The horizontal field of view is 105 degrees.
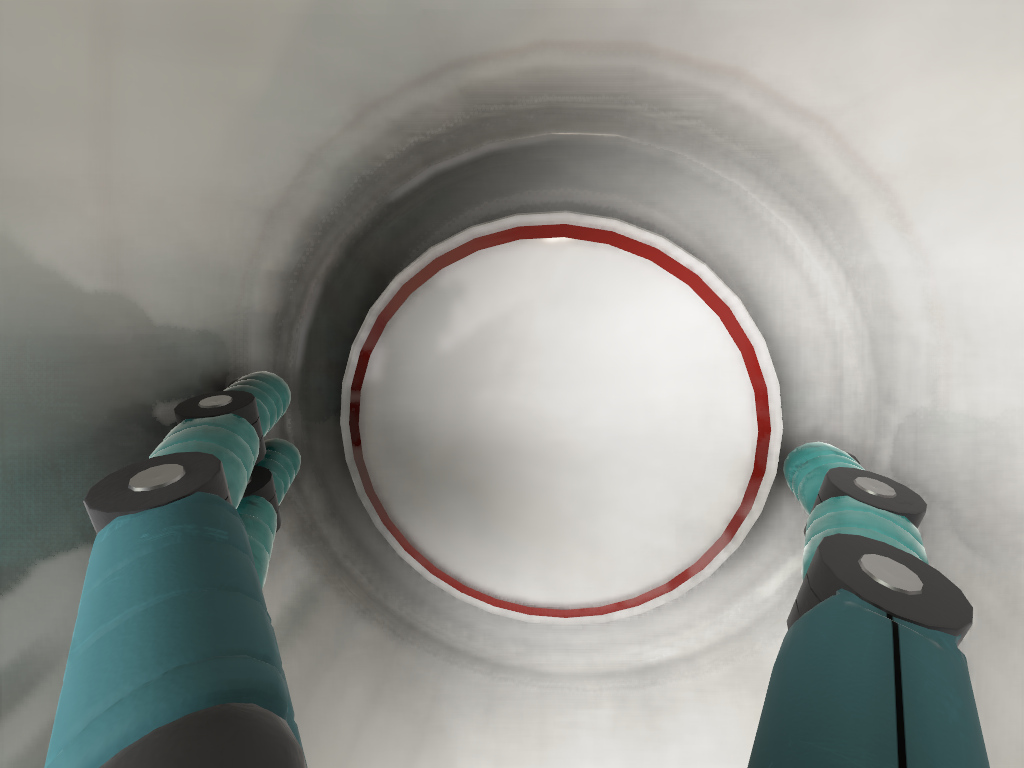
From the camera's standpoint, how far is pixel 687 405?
12.3 cm

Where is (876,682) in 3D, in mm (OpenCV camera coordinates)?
(46, 37, 50)

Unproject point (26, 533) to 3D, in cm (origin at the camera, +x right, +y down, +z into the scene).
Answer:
(-9.8, 3.0, 8.0)

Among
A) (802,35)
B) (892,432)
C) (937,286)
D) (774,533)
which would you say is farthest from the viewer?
(774,533)

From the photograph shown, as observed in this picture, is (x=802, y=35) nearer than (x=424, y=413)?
Yes

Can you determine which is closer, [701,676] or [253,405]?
[253,405]

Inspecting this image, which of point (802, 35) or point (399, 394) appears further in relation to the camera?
point (399, 394)

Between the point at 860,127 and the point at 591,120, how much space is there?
0.06 meters

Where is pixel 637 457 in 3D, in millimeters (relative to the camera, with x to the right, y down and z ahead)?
(42, 25, 132)

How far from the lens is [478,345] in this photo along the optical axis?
0.423ft

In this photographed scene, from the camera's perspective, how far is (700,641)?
5.96 inches

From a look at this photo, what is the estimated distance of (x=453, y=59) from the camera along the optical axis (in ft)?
0.28

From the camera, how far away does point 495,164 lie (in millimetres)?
124

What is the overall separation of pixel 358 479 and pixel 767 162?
0.514ft

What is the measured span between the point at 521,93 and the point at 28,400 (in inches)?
4.95

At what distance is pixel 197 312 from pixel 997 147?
0.16m

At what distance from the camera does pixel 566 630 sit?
165 mm

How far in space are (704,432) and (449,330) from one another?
8.6 cm

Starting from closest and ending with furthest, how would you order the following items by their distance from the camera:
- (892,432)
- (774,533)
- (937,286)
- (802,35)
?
(802,35)
(937,286)
(892,432)
(774,533)

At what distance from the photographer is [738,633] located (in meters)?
0.15

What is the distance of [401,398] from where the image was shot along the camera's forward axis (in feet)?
0.44

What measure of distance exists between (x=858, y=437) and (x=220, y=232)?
0.623ft

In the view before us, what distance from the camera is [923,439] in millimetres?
105
